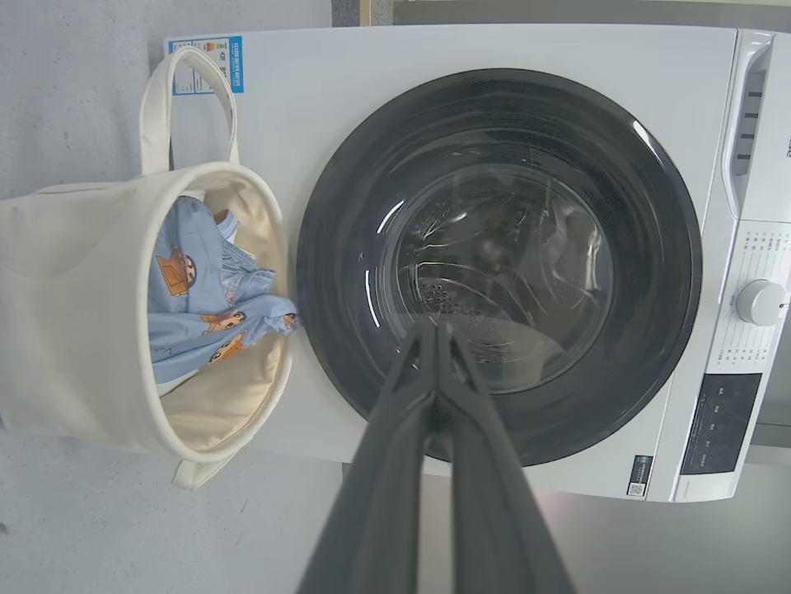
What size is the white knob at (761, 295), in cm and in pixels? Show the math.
Physical size ≈ 5.3 cm
Edges: (753, 323), (766, 280)
Size in pixels = sqrt((766 - 753)^2 + (323 - 280)^2) = 45 px
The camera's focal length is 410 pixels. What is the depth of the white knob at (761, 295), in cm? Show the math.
Distance = focal length * physical size / size in pixels = 410 * 5.3 / 45 = 48.3 cm
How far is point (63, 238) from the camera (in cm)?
33.7
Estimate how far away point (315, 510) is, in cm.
118.9
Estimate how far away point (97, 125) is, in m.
0.471
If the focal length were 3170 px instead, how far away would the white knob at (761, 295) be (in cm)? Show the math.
Distance = focal length * physical size / size in pixels = 3170 * 5.3 / 45 = 373.4 cm
